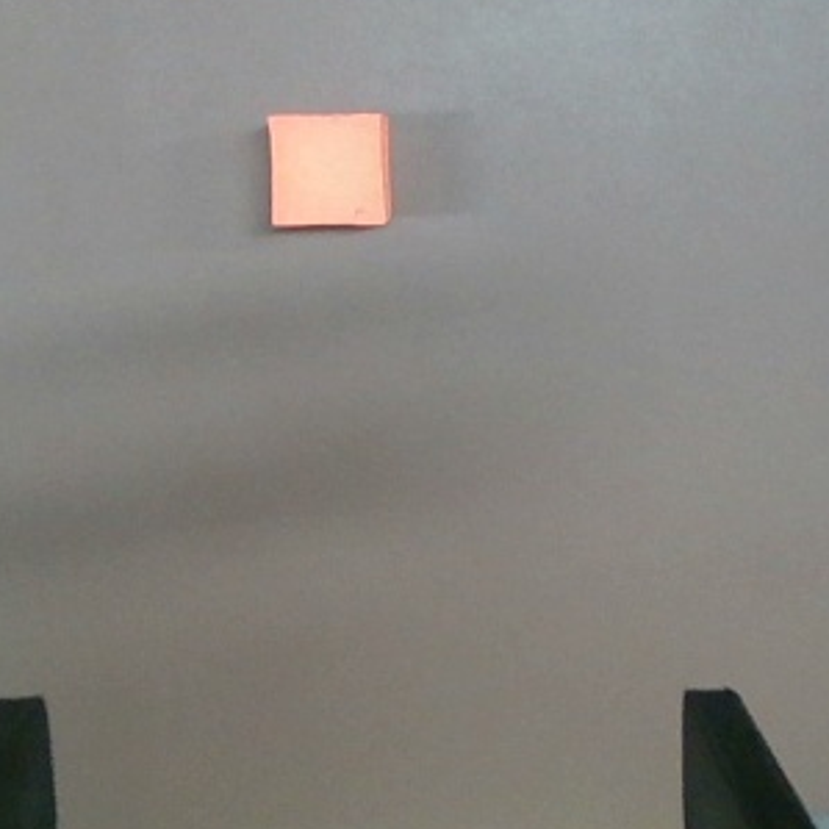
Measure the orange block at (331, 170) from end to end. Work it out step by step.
Actual size ≈ 6.4 cm
Edge pixels: (273, 170), (389, 170)
Size in the image = 389 - 273 = 116 px
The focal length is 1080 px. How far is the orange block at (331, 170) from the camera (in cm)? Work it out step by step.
Distance from the camera = focal length · actual size / size in the image = 1080 · 6.4 / 116 = 59.6 cm
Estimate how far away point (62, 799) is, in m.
0.710
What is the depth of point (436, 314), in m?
0.653
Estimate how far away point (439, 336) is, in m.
0.655
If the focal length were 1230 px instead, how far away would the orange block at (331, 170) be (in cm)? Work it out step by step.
Distance from the camera = focal length · actual size / size in the image = 1230 · 6.4 / 116 = 67.9 cm
